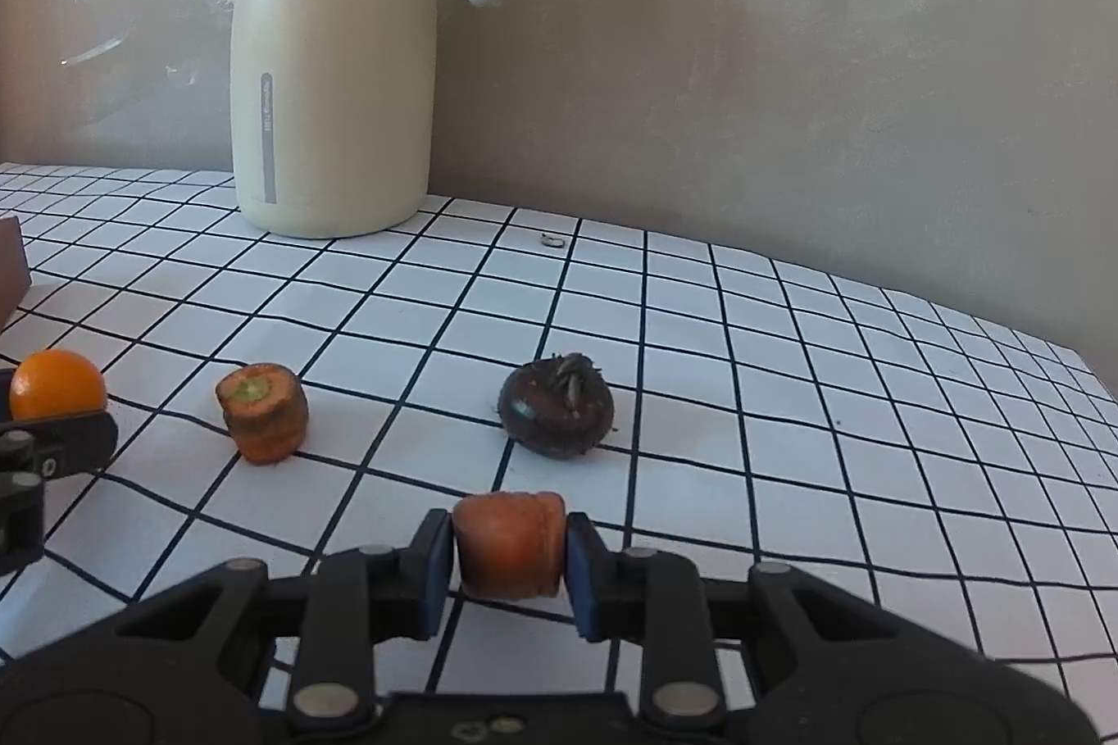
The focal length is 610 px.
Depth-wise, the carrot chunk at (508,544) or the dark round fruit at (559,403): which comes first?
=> the carrot chunk
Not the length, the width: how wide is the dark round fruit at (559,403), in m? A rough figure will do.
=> 0.04 m
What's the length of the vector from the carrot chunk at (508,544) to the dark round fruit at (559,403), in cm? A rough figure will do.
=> 9 cm
